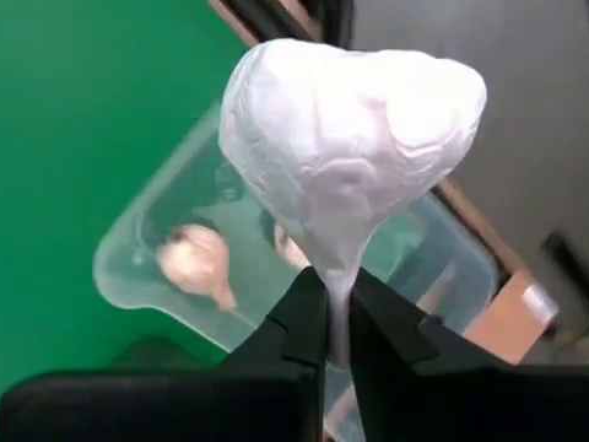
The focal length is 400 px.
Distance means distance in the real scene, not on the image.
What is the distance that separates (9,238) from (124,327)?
86 mm

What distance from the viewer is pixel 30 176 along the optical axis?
222 millimetres

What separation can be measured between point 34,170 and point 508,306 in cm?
39.8

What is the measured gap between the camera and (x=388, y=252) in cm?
31.0

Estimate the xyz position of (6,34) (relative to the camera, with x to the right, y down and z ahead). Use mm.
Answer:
(-155, -100, 207)

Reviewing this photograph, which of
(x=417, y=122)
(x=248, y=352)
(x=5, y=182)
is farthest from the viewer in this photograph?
(x=5, y=182)

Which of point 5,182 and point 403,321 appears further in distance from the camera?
point 5,182

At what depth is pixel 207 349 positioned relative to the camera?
278 millimetres

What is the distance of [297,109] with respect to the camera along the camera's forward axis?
8.4 centimetres

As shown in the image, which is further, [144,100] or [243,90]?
[144,100]

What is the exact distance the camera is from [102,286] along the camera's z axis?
245 mm

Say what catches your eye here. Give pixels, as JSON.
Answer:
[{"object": "white garlic bulb", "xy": [288, 249]}]

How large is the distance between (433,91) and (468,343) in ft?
0.170

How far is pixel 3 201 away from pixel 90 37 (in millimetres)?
106

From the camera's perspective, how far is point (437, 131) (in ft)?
0.273

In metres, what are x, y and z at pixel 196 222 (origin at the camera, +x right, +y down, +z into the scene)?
(-0.064, 0.001, 0.258)

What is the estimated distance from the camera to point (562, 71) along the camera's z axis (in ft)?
2.492

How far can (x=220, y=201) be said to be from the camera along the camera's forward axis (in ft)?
0.856
